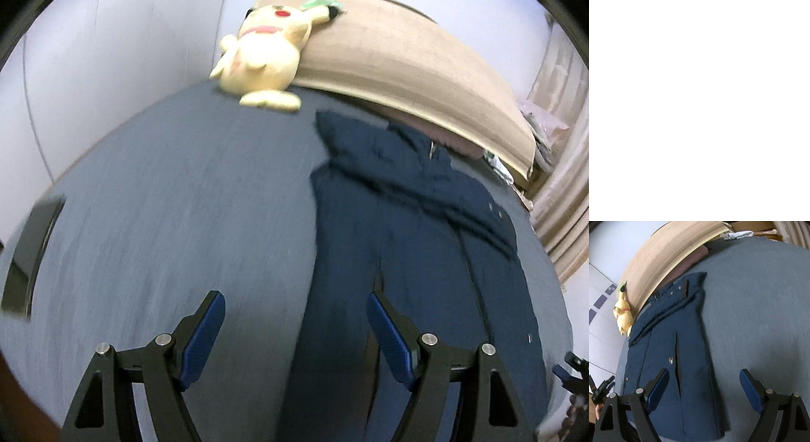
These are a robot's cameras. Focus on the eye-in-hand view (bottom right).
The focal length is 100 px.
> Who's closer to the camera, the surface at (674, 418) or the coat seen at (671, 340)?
surface at (674, 418)
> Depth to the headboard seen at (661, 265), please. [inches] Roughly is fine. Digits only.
24
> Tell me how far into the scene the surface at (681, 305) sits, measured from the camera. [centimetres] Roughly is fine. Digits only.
34
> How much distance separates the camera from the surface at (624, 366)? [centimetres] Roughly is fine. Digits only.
47
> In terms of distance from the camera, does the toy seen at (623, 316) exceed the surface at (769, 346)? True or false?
true
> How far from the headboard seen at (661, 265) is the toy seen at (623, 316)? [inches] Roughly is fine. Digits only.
19
